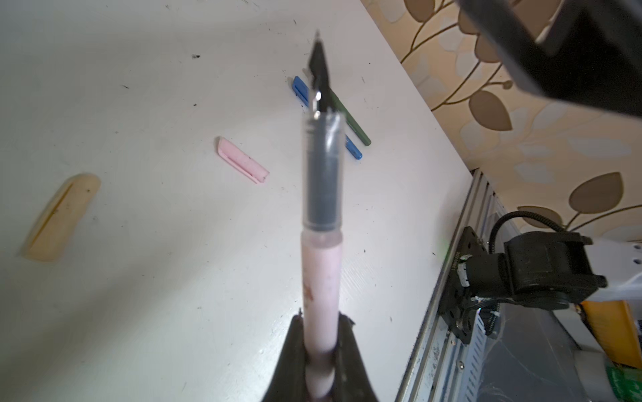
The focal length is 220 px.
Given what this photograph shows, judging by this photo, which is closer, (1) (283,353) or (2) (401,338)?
(1) (283,353)

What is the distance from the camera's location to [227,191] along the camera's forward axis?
22.2 cm

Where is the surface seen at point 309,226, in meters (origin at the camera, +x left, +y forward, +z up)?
(0.003, 0.058, -0.006)

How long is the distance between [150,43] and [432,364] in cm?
48.0

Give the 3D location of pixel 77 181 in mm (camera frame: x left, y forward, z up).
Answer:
(173, 158, 13)

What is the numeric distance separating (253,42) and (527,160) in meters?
0.62

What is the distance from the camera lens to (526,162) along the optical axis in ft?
1.71

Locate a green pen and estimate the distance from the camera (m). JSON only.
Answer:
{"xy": [354, 126], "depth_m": 0.348}

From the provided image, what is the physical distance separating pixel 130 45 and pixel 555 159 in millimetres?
752

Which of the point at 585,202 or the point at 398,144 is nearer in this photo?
the point at 398,144

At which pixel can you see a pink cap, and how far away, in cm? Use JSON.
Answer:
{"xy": [243, 160], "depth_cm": 23.6}

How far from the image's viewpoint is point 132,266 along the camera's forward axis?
16.9 cm

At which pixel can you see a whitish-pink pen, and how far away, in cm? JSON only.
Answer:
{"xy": [321, 271], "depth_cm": 6.1}

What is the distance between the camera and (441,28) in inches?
19.46

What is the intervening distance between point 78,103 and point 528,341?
29.43 inches

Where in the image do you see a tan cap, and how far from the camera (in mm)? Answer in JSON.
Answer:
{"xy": [60, 217], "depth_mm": 149}

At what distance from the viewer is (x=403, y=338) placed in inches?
11.29

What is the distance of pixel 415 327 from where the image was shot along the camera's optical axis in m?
0.30

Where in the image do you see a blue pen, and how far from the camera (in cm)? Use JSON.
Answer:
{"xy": [353, 150], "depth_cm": 33.1}

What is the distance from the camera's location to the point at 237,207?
0.22 m

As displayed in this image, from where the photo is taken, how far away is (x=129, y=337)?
0.514ft

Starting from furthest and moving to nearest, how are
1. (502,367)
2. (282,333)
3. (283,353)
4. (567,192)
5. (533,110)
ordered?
1. (567,192)
2. (533,110)
3. (502,367)
4. (282,333)
5. (283,353)
